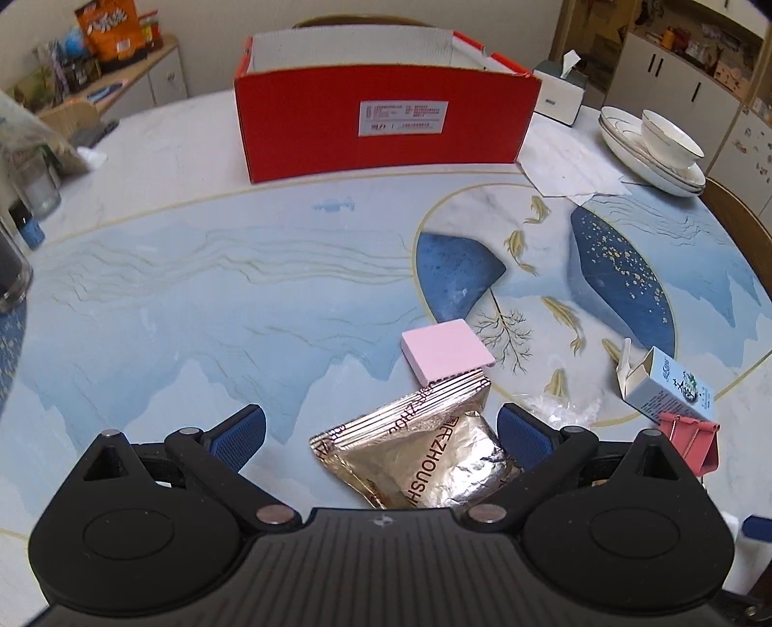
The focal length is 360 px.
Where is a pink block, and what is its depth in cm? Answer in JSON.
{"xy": [447, 350], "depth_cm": 21.0}
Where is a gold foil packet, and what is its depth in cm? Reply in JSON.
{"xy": [425, 454], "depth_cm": 15.2}
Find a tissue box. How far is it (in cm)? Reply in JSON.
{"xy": [560, 97], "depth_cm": 42.8}
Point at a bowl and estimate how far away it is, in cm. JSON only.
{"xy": [666, 150], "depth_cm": 34.1}
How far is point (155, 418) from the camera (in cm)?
18.2
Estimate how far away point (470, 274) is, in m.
0.259
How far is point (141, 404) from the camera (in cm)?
18.5
